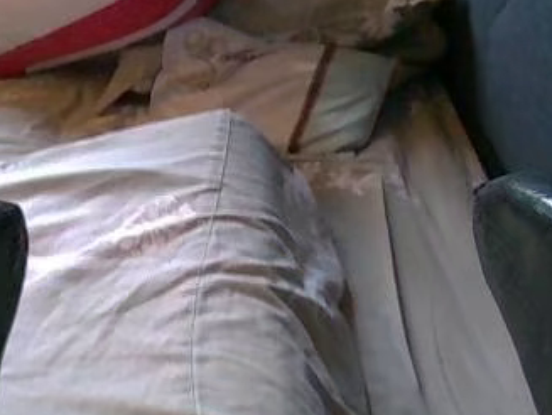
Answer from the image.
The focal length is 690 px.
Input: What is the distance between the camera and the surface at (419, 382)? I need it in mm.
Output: 519mm
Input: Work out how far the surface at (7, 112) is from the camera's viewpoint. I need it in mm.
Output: 890mm
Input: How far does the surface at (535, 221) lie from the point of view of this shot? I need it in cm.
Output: 8.9cm
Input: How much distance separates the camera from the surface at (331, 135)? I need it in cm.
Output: 78.1cm
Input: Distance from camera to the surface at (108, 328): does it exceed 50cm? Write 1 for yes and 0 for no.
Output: 0
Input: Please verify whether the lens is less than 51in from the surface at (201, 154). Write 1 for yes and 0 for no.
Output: 1
